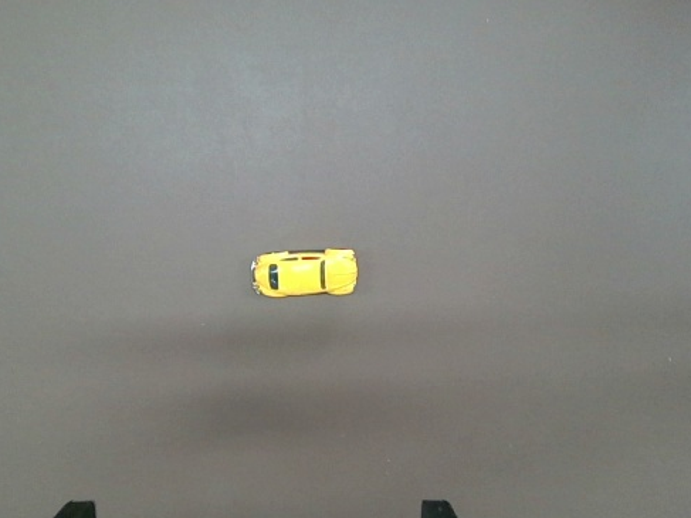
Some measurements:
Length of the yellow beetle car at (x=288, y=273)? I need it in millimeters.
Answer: Roughly 106 mm
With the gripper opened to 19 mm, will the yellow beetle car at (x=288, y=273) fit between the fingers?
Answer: No
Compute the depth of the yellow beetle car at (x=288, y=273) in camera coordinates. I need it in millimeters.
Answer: Roughly 555 mm
